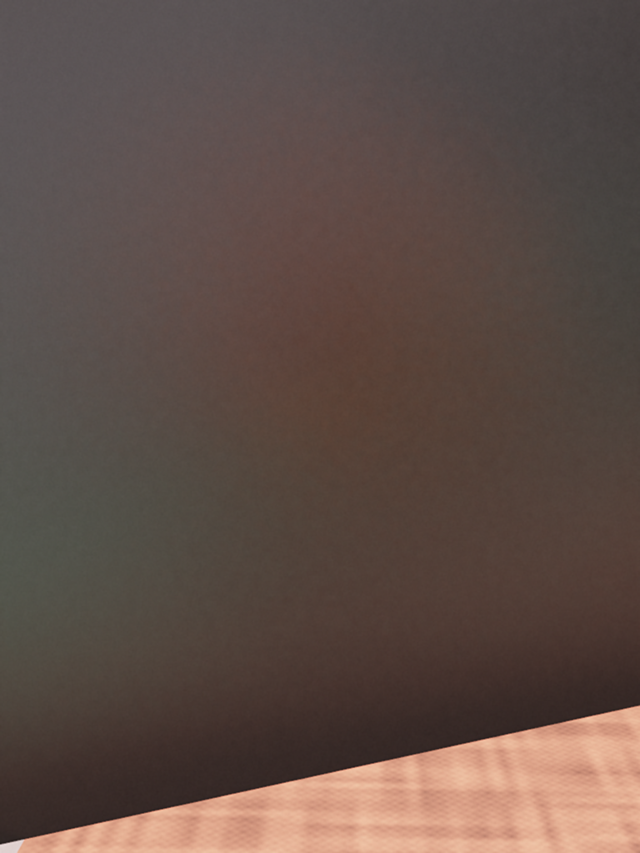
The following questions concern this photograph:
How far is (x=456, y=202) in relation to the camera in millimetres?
144

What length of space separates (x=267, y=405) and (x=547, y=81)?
5.6cm

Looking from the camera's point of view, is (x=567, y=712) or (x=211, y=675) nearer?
(x=211, y=675)

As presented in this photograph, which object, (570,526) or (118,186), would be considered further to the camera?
(570,526)

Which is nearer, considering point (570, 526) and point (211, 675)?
point (211, 675)

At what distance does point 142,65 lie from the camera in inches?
4.90

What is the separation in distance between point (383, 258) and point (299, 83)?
0.023 meters

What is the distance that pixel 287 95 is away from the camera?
0.132m

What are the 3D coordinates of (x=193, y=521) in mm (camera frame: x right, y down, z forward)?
(-15, 11, 134)

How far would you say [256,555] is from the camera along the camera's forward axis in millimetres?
138

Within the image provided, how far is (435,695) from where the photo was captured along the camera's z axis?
152 millimetres

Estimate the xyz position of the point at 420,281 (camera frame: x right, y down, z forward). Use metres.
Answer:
(0.012, -0.018, 0.143)

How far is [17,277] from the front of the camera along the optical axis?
122 millimetres

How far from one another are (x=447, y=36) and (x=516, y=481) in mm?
57

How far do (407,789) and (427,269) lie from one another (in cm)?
6.4

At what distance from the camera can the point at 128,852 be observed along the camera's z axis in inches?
5.01

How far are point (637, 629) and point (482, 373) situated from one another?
4.7cm

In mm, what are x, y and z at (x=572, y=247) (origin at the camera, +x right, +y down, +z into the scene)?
(33, -24, 152)

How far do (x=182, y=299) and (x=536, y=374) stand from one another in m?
0.050

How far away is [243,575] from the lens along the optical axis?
138 mm

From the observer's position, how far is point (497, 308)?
148 millimetres
